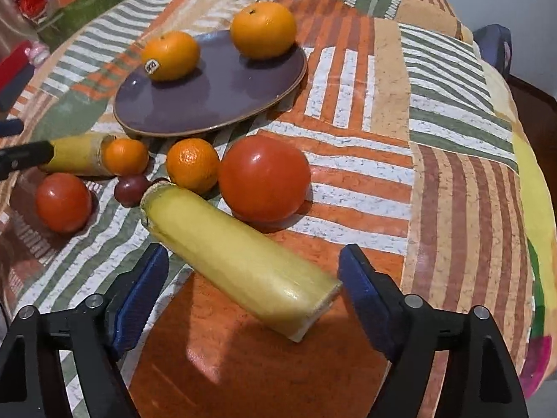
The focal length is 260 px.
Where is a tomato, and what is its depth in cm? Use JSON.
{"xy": [265, 175], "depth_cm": 13.0}
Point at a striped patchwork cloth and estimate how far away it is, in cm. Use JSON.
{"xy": [408, 133], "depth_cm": 18.2}
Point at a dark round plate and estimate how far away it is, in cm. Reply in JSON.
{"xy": [230, 88], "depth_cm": 23.4}
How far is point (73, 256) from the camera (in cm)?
14.2
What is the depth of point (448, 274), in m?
0.117
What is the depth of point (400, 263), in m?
0.127
